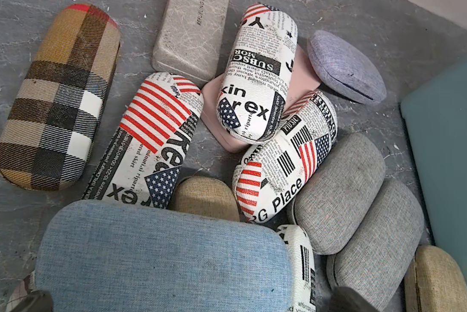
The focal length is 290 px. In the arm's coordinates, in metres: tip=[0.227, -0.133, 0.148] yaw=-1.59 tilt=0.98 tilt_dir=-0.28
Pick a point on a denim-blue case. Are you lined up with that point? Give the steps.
Denim-blue case: at (165, 263)
Spot straight below the gripper: (145, 307)
Error right in the image ≈ 0.010 m
Error up in the image ≈ 0.020 m
Image right, in the arm's axes = (cos(yaw), sin(yaw)) = (cos(-1.59), sin(-1.59)) = (-0.019, -1.000)
Image up, in the arm's axes = (-sin(yaw), cos(yaw)) = (1.000, -0.019)
Move = error right × image right + error up × image up = 0.010 × (-0.019, -1.000) + 0.020 × (1.000, -0.019) = (0.020, -0.010) m
Target = tip + move = (0.227, -0.133) + (0.020, -0.010) = (0.247, -0.143) m
Length of the move = √(0.020² + (-0.010)²) = 0.022 m
Lined up (within 0.02 m)? 0.022 ≥ 0.02, so no
